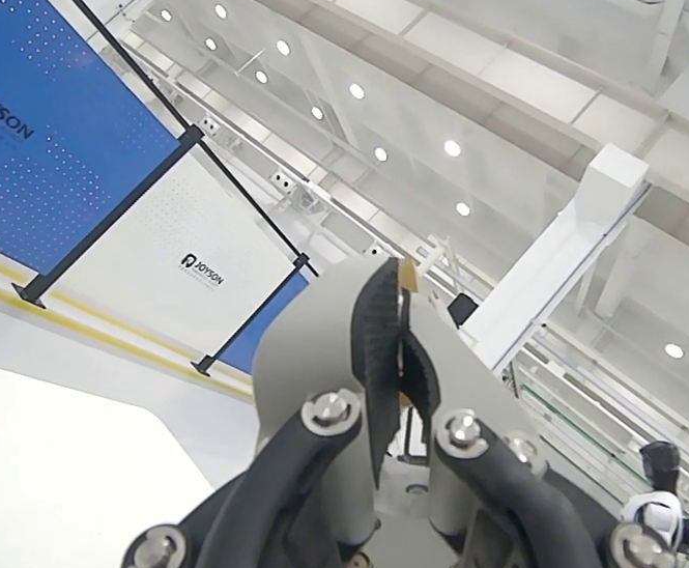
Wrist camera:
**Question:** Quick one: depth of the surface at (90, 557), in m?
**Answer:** 0.43 m

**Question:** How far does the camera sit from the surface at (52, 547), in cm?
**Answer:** 41 cm

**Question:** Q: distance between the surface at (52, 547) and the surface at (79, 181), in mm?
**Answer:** 2157 mm

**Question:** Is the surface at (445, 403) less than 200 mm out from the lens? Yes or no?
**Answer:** yes

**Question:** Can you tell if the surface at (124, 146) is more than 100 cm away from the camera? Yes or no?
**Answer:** yes

